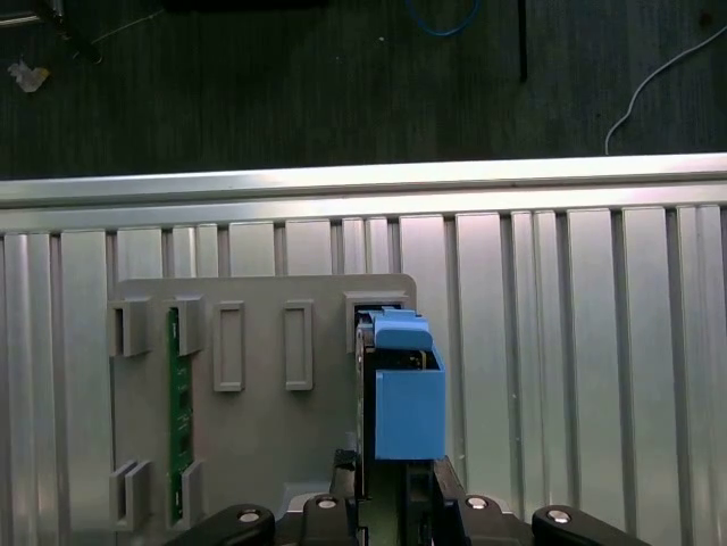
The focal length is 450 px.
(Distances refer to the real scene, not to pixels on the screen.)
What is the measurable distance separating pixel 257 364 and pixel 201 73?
1057 mm

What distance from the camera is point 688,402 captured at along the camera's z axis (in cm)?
31.6

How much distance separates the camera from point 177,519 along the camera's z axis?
28.2 cm

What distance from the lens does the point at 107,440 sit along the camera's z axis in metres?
0.310

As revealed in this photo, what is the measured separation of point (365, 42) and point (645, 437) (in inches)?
43.47

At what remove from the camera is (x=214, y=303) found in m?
0.303

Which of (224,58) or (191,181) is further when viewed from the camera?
(224,58)

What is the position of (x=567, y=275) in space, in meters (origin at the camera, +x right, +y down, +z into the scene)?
(0.145, -0.002, 0.318)

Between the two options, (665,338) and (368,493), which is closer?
(368,493)

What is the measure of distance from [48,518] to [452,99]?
1.131m

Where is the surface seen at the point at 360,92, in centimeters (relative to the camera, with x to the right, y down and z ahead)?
(-0.8, -47.0, 113.3)

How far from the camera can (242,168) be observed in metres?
1.126

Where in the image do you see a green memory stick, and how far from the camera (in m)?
(177,398), 0.285 m

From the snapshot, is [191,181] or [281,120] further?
[281,120]

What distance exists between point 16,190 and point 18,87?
111.2 cm

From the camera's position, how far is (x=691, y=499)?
31.5cm

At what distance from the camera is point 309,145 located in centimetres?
112.7

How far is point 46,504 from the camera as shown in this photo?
0.309m
